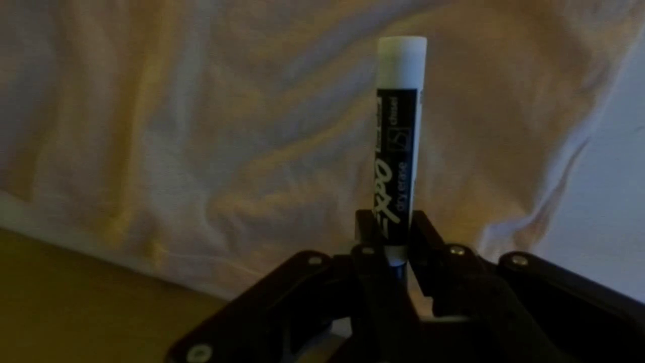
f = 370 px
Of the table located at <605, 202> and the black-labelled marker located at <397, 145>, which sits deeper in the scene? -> the table
